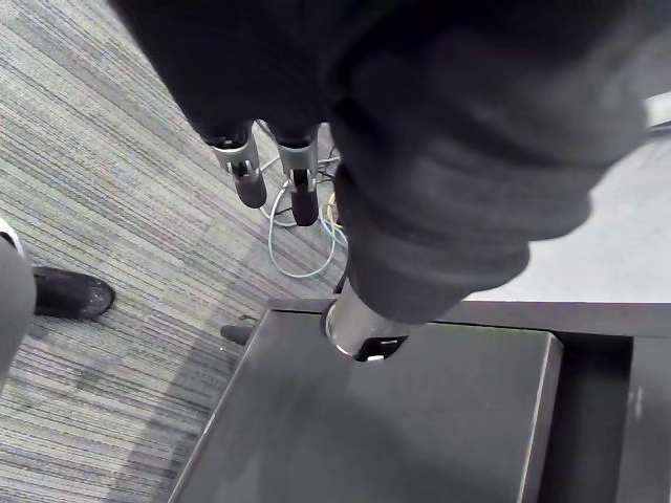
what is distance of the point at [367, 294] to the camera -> 0.089 metres.
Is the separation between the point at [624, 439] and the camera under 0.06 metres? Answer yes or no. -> No.
